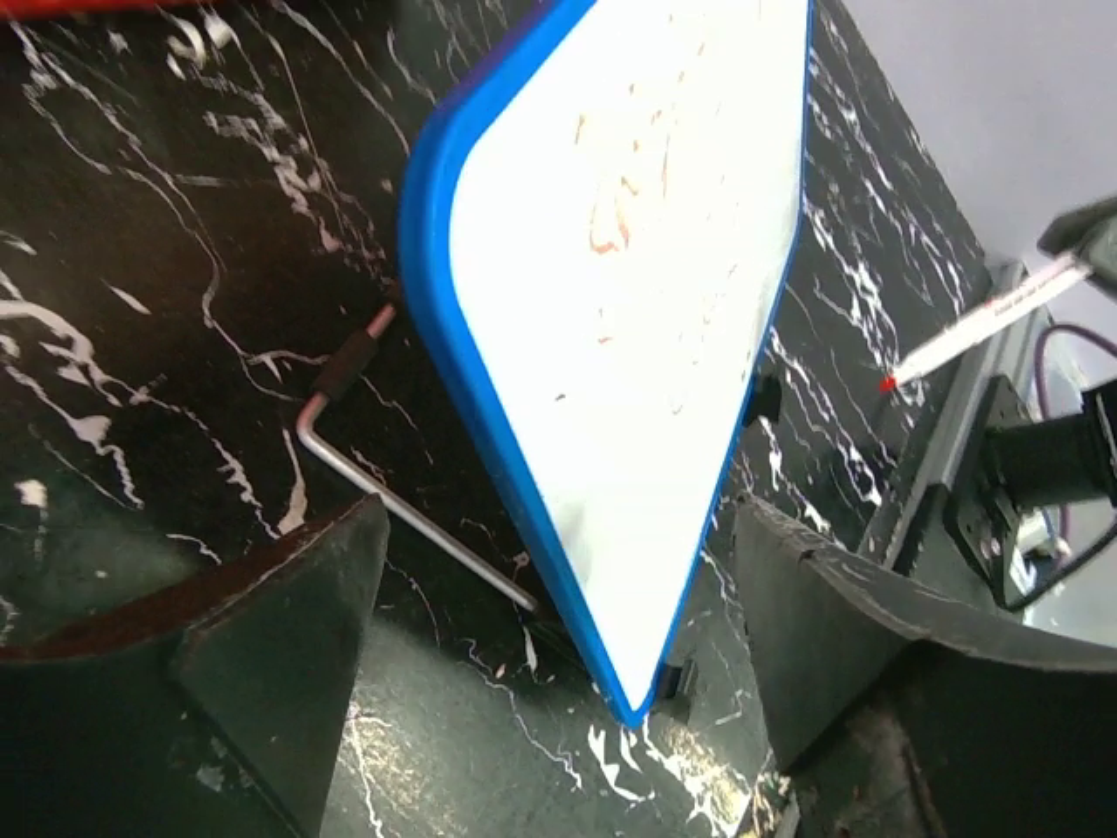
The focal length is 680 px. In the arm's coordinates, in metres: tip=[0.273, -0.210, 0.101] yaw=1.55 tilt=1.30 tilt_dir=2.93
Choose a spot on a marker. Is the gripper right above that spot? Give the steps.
Marker: at (1065, 271)
Where the gripper would land: (552, 513)
Offset right in the image ≈ 0.171 m
Offset up in the image ≈ 0.099 m
Image right, in the arm's axes = (cos(yaw), sin(yaw)) = (cos(1.55), sin(1.55)) = (0.021, 1.000)
Image up, in the arm's axes = (-sin(yaw), cos(yaw)) = (-1.000, 0.021)
Move = offset right × image right + offset up × image up = 0.171 × (0.021, 1.000) + 0.099 × (-1.000, 0.021) = (-0.095, 0.173) m
Goal = tip + move = (0.273, -0.210) + (-0.095, 0.173) = (0.178, -0.037) m
Distance to move = √((-0.095)² + 0.173²) = 0.197 m
Lined up (within 0.02 m)? 0.197 ≥ 0.02, so no
